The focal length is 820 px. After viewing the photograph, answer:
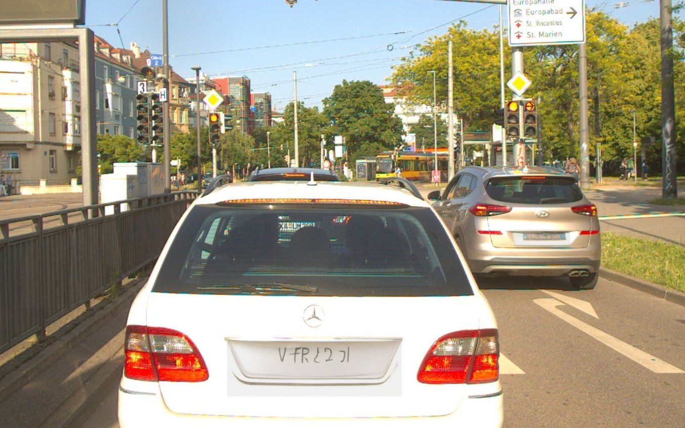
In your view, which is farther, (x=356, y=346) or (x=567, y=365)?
(x=567, y=365)

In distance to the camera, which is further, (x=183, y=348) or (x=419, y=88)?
(x=419, y=88)

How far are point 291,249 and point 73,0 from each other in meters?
5.87

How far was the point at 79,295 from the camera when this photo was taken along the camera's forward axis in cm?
734

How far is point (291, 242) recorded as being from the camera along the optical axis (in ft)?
11.1

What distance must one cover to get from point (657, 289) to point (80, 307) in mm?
7425

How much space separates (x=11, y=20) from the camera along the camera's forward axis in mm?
8132

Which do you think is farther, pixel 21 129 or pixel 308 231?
pixel 21 129

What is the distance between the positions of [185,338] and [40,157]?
251 feet

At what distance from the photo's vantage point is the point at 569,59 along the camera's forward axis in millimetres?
44061

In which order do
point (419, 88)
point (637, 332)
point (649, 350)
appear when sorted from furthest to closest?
point (419, 88), point (637, 332), point (649, 350)

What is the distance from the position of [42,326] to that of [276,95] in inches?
1926

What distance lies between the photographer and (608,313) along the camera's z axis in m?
9.49

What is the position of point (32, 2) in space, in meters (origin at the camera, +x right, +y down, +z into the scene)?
(-3.18, -2.06, 8.21)

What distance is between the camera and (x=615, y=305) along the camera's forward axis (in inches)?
392

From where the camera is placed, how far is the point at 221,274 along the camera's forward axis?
3.47 metres

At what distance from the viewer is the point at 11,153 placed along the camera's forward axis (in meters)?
69.7

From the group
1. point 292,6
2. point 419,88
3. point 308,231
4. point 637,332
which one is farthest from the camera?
point 419,88

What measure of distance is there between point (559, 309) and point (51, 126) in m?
74.8

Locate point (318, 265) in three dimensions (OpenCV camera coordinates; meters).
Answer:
(-0.10, 0.20, 3.40)

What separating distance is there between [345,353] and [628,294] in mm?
8128

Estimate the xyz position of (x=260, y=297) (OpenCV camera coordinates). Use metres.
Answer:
(-0.33, 0.32, 3.32)

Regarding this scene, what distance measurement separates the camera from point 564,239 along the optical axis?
1066 centimetres
